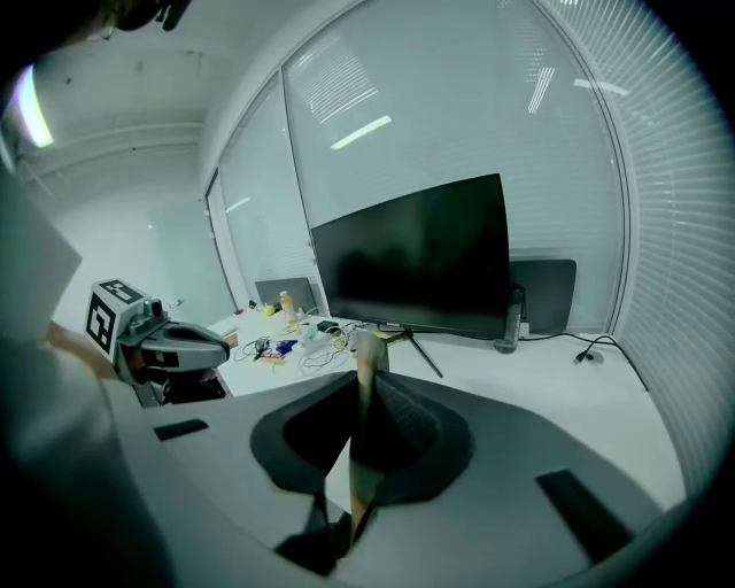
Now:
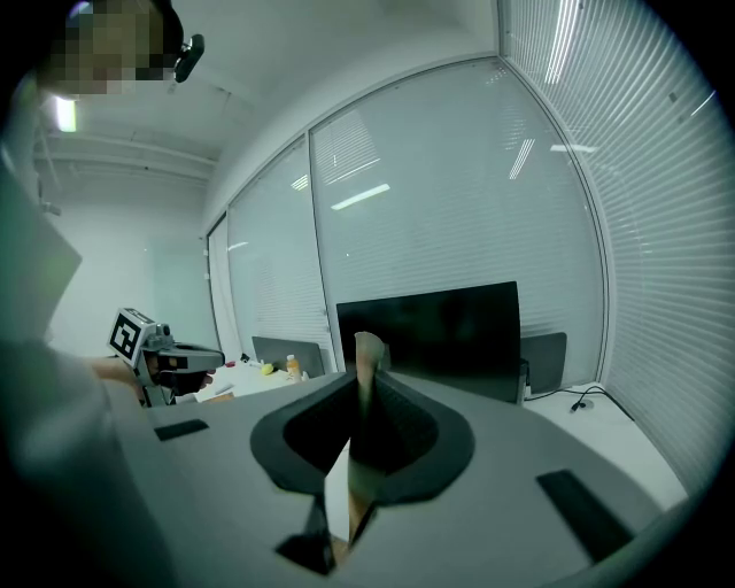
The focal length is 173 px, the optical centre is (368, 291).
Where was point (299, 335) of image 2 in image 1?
[292, 273]
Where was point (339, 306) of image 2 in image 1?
[314, 231]
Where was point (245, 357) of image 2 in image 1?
[252, 304]
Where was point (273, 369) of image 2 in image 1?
[275, 310]
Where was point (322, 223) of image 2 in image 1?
[302, 156]
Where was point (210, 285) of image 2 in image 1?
[216, 243]
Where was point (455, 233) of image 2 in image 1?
[436, 141]
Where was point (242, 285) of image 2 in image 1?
[241, 235]
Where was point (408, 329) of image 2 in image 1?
[377, 244]
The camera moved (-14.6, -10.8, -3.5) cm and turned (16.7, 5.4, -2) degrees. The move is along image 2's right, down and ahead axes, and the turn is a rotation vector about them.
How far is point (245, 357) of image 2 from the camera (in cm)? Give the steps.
Same point in image 1: (252, 304)
Lens distortion: too large to triangulate
Depth ≈ 132.8 cm
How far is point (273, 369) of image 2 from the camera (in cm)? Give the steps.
Same point in image 1: (275, 310)
Lens distortion: too large to triangulate
Depth ≈ 111.7 cm
